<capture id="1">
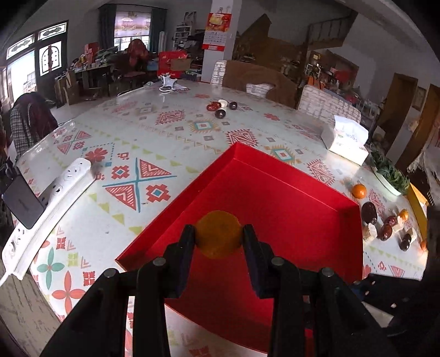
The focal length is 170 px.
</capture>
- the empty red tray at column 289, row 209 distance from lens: 0.22 meters.
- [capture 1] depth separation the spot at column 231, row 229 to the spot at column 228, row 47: 1.74 meters.
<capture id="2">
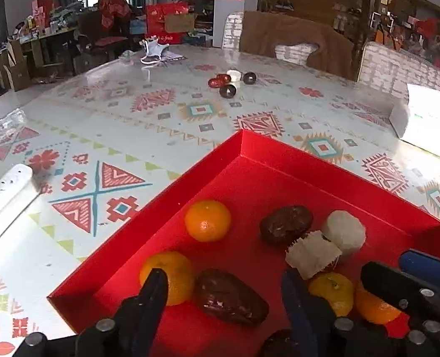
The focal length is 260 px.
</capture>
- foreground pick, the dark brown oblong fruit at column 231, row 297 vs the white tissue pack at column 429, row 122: The dark brown oblong fruit.
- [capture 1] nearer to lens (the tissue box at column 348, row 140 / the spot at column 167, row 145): The spot at column 167, row 145.
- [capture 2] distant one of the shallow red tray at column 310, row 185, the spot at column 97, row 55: The spot at column 97, row 55.
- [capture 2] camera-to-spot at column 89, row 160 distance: 0.27 meters.
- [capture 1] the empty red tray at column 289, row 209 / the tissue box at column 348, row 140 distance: 0.32 meters.
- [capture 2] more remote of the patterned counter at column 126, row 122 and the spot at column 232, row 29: The spot at column 232, row 29.
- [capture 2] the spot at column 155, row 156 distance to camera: 0.28 meters.
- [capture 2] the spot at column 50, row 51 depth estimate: 2.84 meters.
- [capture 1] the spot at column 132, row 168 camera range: 0.23 meters.
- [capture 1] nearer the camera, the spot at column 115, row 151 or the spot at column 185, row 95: The spot at column 115, row 151.
